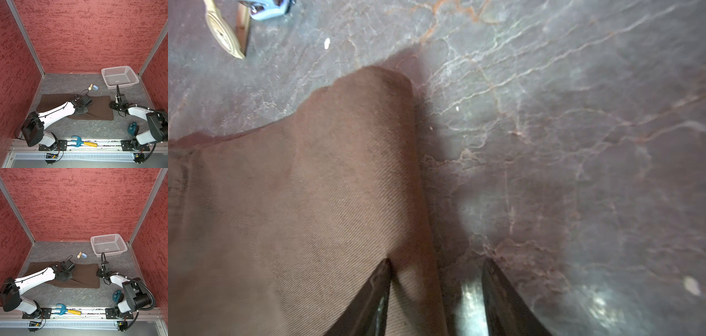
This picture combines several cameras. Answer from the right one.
Getting the TCP in line with the trousers @ x=299, y=189 takes 9.6 cm to the left and 1.0 cm up.
Along the gripper's pointing direction, the trousers @ x=299, y=189 lies ahead of the fingertips by 5.4 cm.
